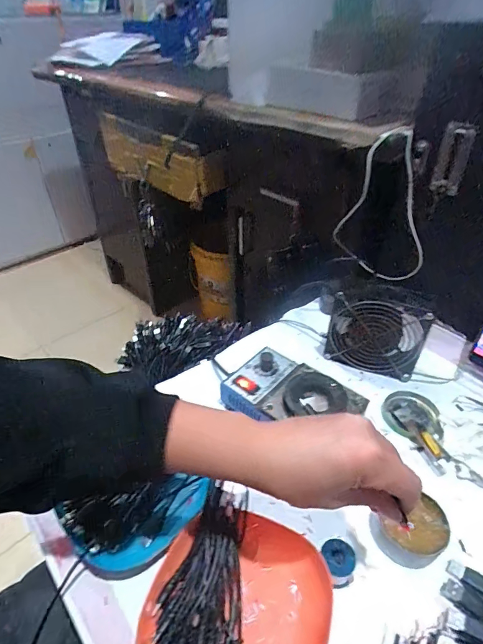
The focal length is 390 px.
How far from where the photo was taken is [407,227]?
575mm

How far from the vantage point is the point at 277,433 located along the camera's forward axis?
0.276 meters

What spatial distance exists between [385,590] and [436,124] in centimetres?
52.5

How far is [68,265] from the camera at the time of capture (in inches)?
63.59

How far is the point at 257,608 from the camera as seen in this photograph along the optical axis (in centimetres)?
32.4

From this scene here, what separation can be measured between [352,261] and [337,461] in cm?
43.6

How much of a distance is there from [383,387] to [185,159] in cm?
58.9

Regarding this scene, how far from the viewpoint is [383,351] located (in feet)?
1.694

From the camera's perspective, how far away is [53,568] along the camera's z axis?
35.1 centimetres

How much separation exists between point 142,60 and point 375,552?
1.369 m

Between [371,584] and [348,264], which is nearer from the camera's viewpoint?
[371,584]

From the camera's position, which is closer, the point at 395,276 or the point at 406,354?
the point at 406,354

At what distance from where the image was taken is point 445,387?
51.5 cm

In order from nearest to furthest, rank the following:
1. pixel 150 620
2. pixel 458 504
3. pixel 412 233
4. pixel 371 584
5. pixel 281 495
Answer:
1. pixel 281 495
2. pixel 150 620
3. pixel 371 584
4. pixel 458 504
5. pixel 412 233

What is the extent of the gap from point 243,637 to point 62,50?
1.362m

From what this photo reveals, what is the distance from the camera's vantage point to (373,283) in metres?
0.626

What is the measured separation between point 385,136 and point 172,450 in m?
0.472

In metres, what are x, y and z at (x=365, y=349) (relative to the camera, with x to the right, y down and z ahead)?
(0.166, 0.036, 0.524)

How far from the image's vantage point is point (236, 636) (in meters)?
0.304

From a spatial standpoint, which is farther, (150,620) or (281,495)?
(150,620)

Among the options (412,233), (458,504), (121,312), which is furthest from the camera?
(121,312)

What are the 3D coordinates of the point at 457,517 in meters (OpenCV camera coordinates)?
(0.212, 0.192, 0.382)

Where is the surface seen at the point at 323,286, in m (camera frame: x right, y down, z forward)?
(0.137, -0.059, 0.648)
